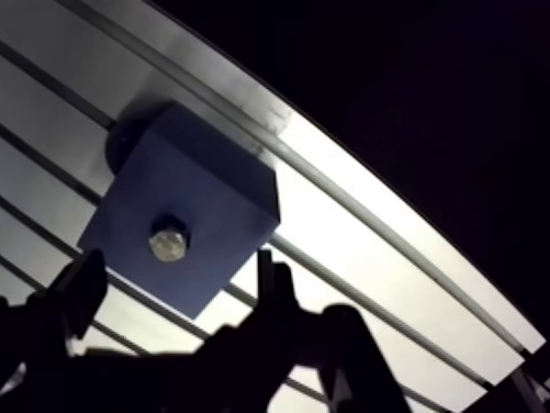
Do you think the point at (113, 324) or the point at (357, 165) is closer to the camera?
the point at (357, 165)
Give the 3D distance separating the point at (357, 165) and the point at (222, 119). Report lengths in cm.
8.7 centimeters
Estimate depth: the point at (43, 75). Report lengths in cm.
23.1 centimeters
